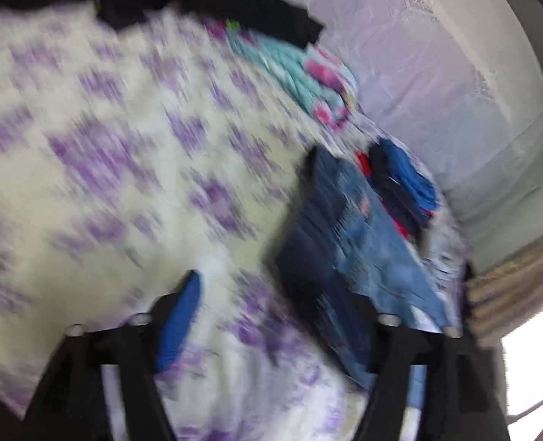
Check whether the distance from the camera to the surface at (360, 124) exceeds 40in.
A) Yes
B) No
B)
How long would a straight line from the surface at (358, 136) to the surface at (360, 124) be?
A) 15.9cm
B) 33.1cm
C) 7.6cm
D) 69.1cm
C)
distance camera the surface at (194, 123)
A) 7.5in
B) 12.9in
A)
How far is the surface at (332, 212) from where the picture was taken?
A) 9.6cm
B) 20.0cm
B)
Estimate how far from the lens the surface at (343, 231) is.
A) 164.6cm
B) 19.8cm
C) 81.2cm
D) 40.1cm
B)
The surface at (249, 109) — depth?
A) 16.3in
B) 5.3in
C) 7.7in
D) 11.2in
D)
